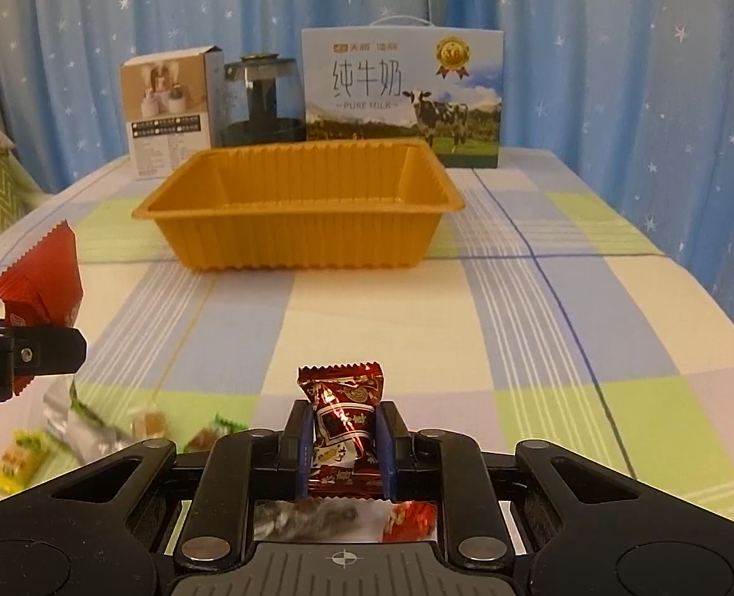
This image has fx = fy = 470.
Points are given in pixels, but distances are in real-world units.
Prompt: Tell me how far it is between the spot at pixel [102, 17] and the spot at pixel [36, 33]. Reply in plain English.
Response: Roughly 34.3cm in a straight line.

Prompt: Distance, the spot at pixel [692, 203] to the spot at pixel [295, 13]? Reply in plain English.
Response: Looks like 85.3cm.

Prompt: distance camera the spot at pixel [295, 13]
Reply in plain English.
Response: Roughly 80.6cm from the viewpoint.

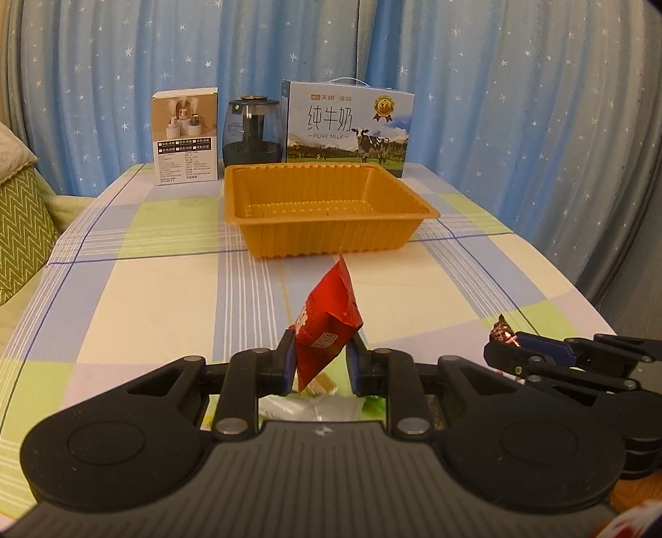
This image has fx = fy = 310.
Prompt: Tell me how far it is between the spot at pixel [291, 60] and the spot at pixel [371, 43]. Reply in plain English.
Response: Roughly 23.9cm in a straight line.

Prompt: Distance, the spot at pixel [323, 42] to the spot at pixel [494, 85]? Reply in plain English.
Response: Looks like 50.9cm.

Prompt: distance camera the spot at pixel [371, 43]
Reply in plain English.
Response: Roughly 70.3cm from the viewpoint.

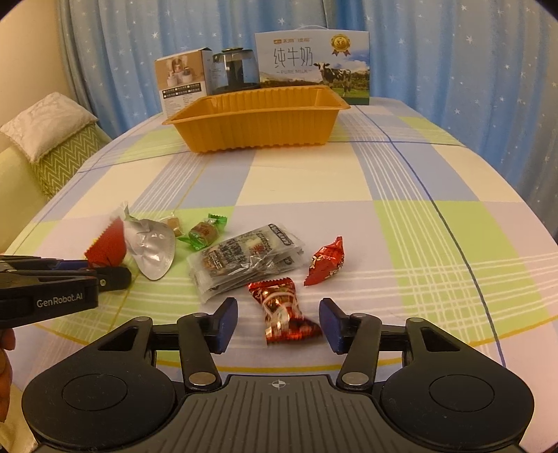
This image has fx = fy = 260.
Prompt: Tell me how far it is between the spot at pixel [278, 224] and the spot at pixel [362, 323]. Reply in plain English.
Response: Roughly 16.6cm in a straight line.

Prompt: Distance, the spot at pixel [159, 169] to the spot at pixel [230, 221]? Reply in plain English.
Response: Looks like 21.1cm.

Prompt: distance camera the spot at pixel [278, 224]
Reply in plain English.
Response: Roughly 24.5cm from the viewpoint.

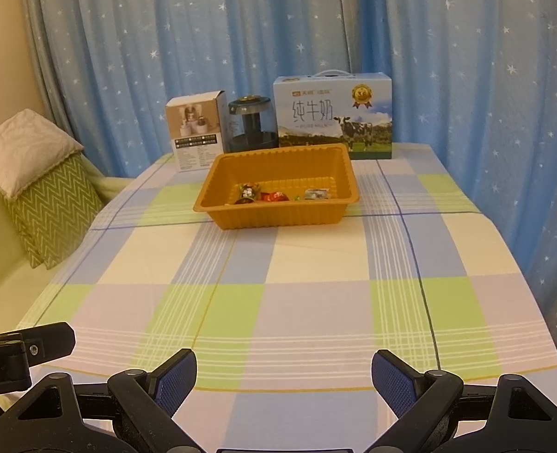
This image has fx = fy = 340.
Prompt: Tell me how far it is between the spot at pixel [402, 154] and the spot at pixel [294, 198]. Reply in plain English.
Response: Roughly 38.9cm in a straight line.

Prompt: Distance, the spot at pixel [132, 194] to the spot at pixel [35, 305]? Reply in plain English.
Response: Looks like 38.8cm.

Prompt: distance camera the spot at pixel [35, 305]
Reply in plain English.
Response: Roughly 48.9cm from the viewpoint.

